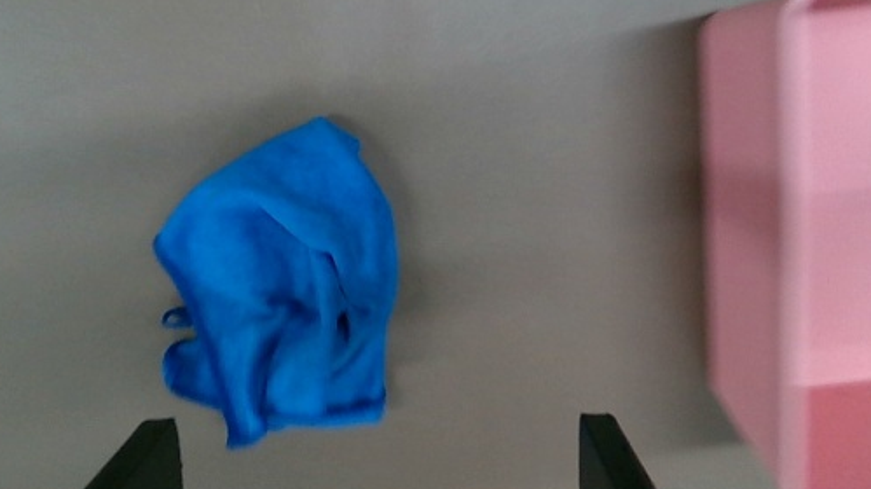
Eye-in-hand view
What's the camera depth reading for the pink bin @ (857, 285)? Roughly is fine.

About 37 cm from the camera.

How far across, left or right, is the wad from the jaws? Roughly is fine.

Probably 6 cm left.

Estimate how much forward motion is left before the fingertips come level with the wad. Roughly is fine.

Estimated 17 cm.

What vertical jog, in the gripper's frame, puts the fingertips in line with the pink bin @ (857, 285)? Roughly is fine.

Shift 2 cm down.

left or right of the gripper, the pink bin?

Should be right.

